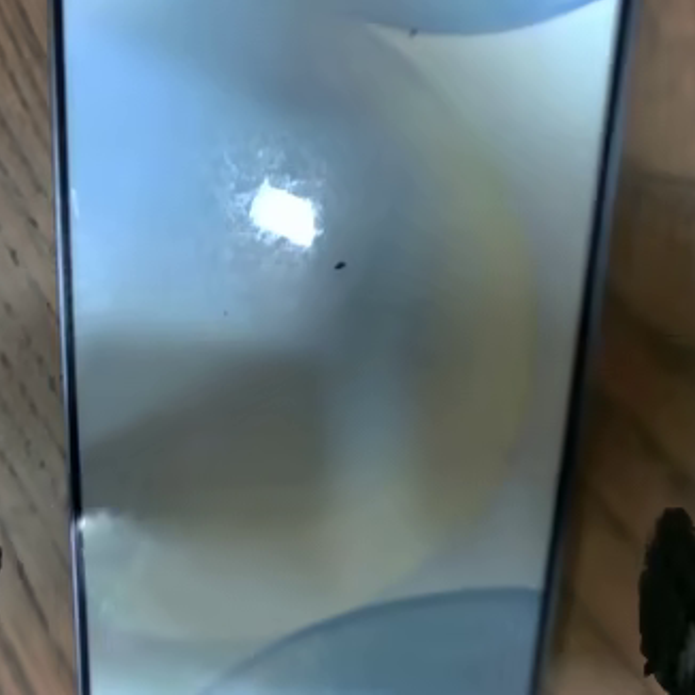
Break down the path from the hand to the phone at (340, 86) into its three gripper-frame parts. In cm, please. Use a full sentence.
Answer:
Seen from the gripper's frame, the fingertips reach the phone at (340, 86) by moving 0.3 centimeters right, 5.9 centimeters up and 2.5 centimeters forward.
